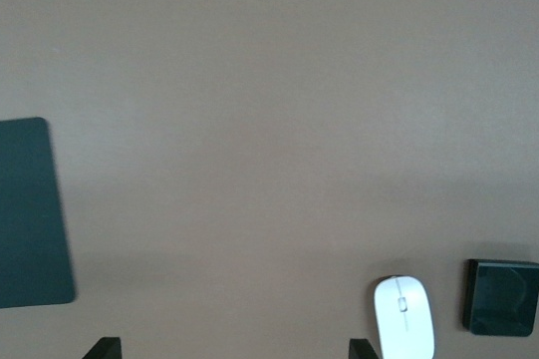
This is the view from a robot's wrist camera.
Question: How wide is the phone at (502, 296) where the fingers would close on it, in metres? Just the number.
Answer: 0.075

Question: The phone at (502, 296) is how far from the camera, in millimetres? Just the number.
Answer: 414

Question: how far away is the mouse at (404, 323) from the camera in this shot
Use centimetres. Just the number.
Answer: 41.6

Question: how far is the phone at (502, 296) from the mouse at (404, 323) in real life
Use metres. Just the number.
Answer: 0.111

